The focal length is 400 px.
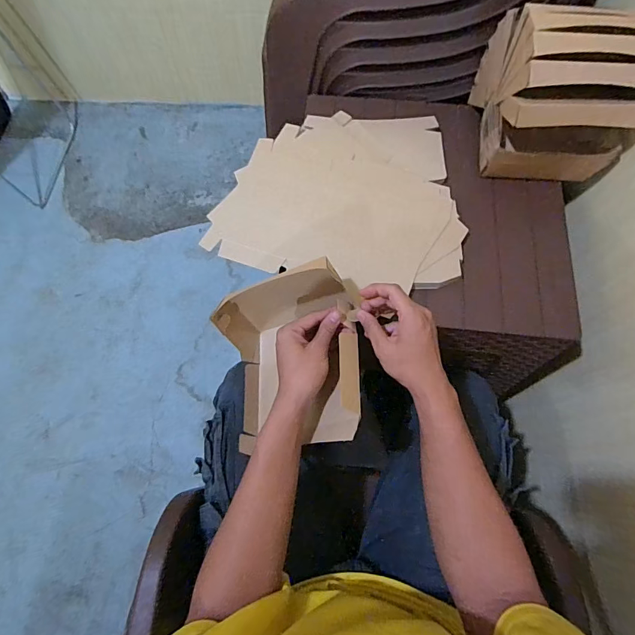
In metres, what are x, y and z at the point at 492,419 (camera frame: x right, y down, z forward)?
(0.261, 0.152, 0.593)

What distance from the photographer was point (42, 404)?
3.902 ft

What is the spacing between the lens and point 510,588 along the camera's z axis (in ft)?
1.283

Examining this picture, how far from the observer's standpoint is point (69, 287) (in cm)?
133.0

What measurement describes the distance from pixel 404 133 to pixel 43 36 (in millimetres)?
1461

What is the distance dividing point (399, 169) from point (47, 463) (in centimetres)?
120.8

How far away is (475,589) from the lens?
1.301ft

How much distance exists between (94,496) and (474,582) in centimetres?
105.0

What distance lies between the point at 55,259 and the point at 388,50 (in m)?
1.258

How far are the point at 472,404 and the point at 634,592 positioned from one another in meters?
0.311

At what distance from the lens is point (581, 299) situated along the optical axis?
676 millimetres

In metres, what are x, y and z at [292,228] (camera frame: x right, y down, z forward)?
(-0.040, -0.140, 0.631)

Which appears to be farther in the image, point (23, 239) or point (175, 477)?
point (23, 239)

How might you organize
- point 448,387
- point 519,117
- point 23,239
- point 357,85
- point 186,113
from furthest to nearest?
point 186,113
point 23,239
point 357,85
point 519,117
point 448,387

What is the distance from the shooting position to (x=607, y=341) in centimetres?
61.2

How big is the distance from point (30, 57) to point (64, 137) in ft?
0.865

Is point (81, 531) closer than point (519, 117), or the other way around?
point (519, 117)

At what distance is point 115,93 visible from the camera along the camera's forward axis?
157.1cm

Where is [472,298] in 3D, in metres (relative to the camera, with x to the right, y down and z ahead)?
(0.232, -0.029, 0.595)

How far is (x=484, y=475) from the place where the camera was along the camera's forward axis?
437 mm

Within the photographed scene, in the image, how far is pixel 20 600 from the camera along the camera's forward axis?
102.2 centimetres

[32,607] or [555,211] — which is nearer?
[555,211]

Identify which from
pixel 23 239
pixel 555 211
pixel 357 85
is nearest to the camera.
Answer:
pixel 555 211
